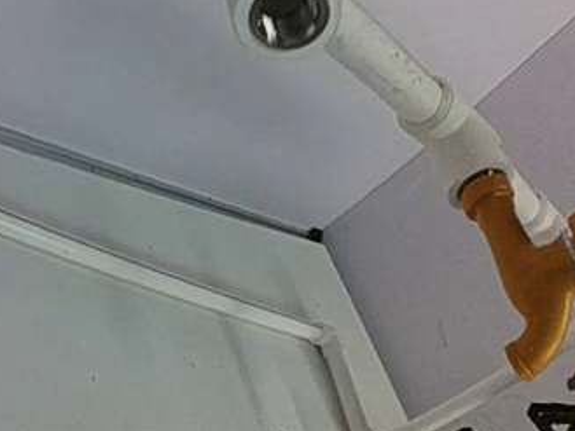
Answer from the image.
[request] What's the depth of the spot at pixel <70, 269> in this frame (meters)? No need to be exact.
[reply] 0.57 m
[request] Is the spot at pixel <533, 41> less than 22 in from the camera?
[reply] Nope
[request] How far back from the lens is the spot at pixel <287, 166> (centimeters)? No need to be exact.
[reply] 96 cm
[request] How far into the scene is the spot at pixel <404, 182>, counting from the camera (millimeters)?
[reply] 1095 mm
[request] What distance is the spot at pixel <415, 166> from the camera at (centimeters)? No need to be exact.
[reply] 109 cm
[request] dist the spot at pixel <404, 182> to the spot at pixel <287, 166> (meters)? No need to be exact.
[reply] 0.26 m
